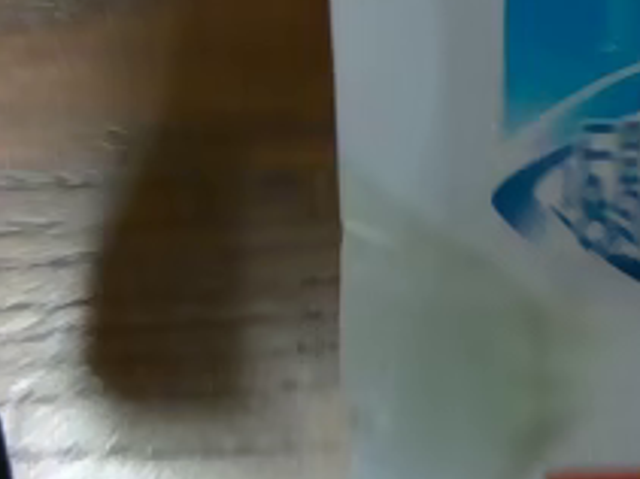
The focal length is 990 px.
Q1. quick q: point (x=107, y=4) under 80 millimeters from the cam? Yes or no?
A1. no

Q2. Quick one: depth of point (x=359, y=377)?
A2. 115 millimeters

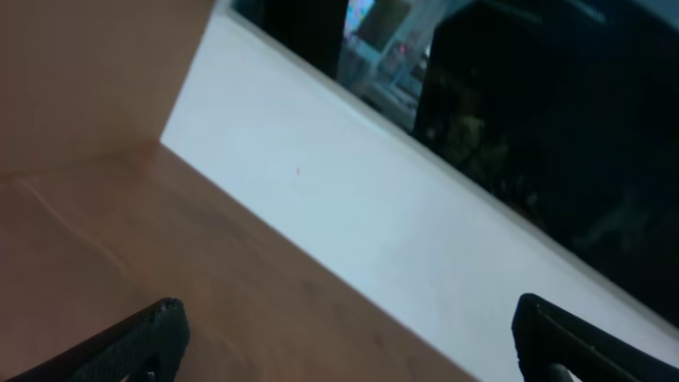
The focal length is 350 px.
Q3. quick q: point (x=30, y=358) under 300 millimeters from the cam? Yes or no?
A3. no

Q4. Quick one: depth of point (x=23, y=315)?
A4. 437 millimeters

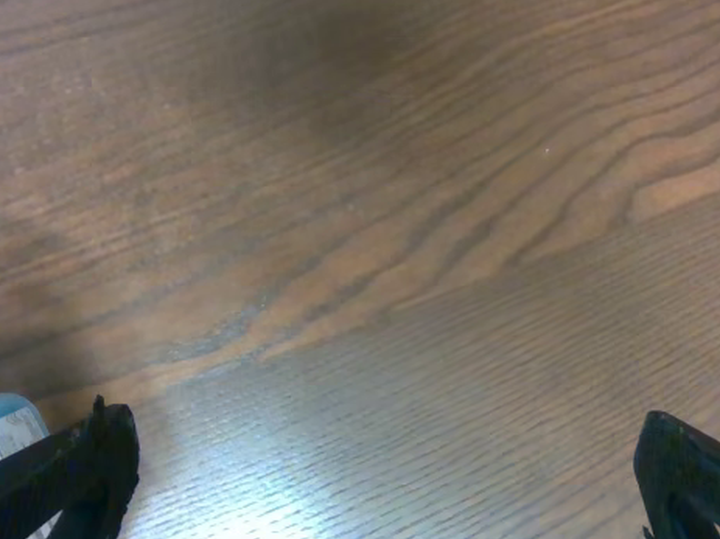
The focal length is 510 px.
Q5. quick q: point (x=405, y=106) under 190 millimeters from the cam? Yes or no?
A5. no

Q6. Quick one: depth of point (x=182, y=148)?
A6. 273 millimeters

